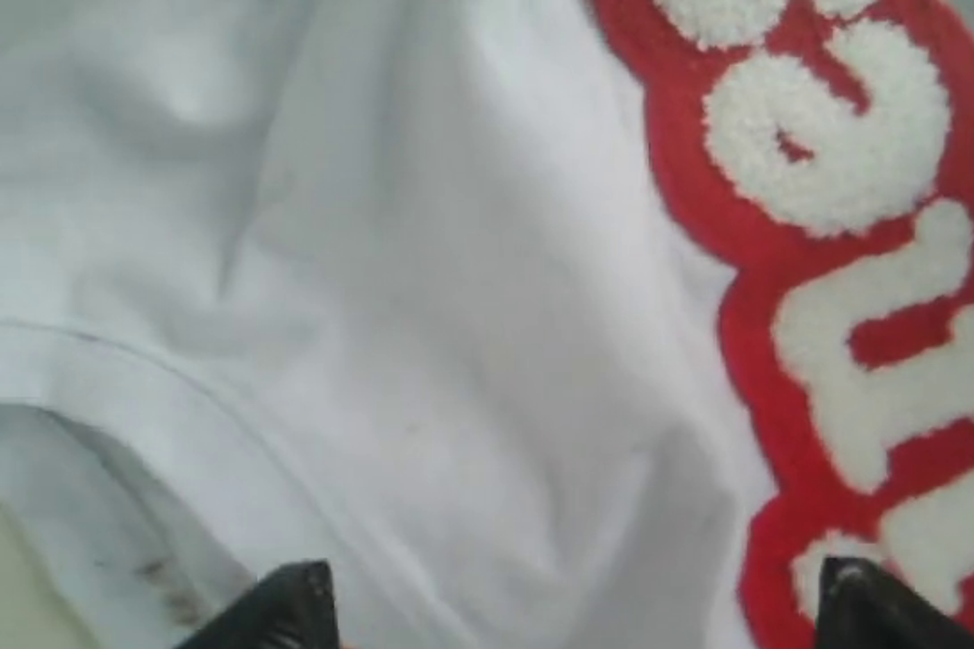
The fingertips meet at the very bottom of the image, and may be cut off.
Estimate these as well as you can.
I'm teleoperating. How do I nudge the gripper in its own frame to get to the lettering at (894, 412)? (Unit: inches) right by 2.6 in; up by 0.1 in; forward by 2.7 in
